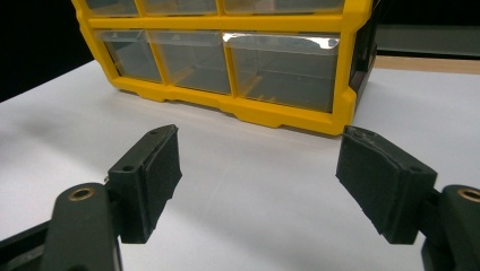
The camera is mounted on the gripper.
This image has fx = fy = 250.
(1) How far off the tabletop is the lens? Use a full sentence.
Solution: The lens's height over the tabletop is 0.176 metres.
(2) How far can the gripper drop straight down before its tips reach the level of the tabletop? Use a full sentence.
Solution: The tool tip's height over the tabletop is 0.100 metres.
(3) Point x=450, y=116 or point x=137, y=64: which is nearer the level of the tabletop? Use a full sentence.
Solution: The one that's lower is point x=450, y=116.
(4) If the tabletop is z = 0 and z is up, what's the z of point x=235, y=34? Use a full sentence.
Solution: Measured up from the tabletop, point x=235, y=34 is at 0.103 metres.
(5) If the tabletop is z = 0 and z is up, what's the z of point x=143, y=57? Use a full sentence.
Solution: Relative to the tabletop, the height of point x=143, y=57 is 0.064 metres.
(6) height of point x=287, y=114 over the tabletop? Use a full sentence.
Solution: Point x=287, y=114 is 0.023 metres above the tabletop.
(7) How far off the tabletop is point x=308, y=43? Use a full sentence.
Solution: Point x=308, y=43 is 0.099 metres above the tabletop.
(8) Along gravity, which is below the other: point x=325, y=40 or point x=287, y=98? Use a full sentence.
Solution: The one that's lower is point x=287, y=98.
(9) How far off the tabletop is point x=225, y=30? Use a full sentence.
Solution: Point x=225, y=30 is 0.106 metres above the tabletop.
